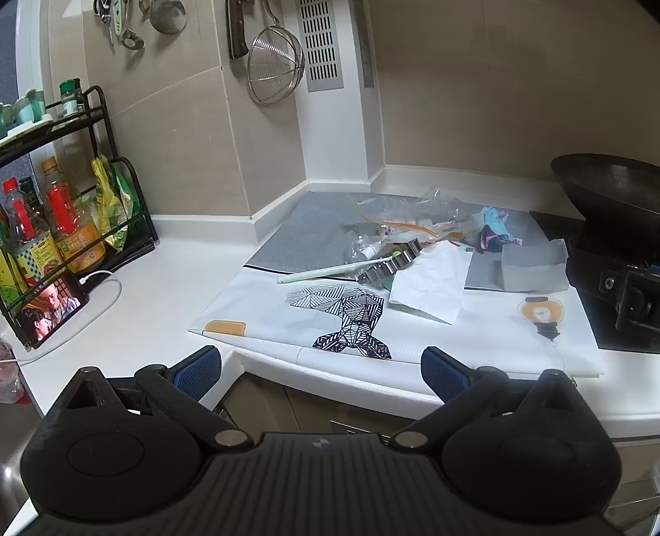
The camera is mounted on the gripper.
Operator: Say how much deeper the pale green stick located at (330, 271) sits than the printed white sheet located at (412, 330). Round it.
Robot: 12 centimeters
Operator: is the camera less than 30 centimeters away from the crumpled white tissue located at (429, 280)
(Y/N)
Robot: N
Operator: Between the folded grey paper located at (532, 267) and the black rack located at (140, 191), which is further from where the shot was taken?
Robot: The black rack
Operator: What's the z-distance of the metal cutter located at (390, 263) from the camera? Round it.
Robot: 38 centimeters
